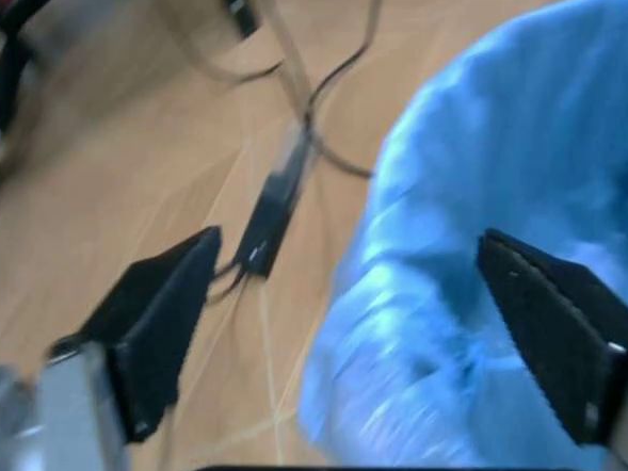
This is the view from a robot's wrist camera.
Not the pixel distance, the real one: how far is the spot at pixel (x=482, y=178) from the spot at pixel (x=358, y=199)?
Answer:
25.1 cm
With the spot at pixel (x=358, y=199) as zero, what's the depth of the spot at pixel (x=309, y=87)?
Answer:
13.1 cm
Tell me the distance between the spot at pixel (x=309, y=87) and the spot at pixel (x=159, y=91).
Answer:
44.4 cm
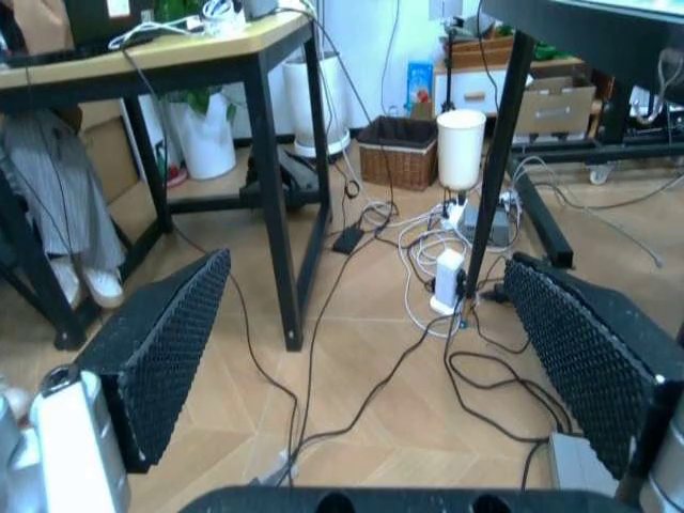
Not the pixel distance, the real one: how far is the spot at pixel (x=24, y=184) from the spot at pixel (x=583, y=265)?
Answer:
195.2 cm
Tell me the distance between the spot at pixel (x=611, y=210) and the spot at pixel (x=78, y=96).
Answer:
201.3 cm
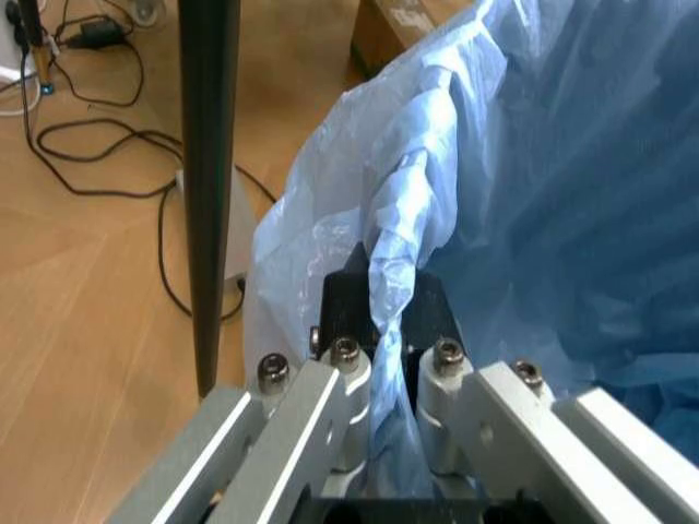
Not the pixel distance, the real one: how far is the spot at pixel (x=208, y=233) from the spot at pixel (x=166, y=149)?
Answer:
61.7 cm
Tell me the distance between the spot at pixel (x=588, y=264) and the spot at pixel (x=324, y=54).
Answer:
123.5 cm
